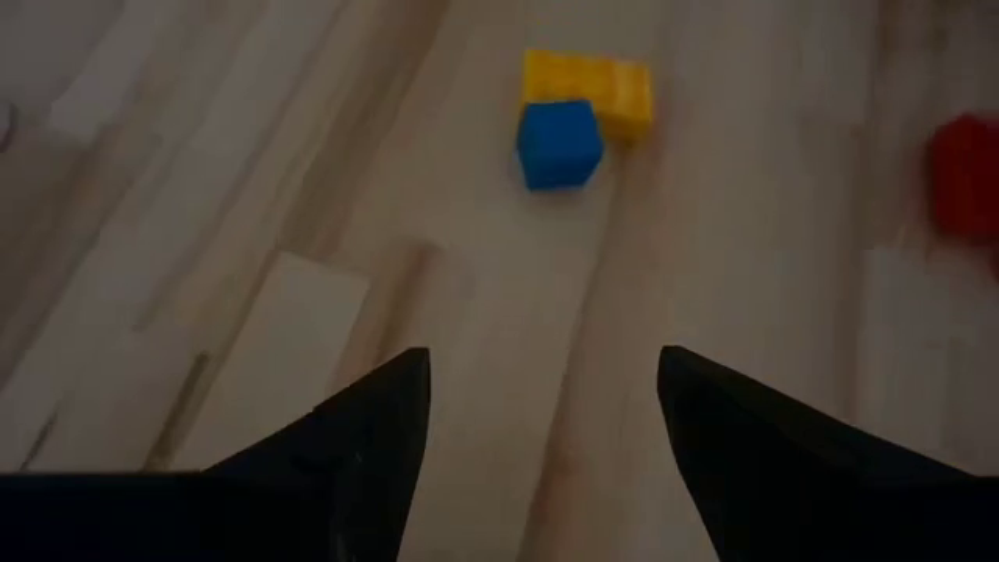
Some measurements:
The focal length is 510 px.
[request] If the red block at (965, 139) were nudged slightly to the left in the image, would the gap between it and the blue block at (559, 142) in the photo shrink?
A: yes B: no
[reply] A
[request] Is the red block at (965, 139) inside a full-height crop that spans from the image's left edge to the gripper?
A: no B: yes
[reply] A
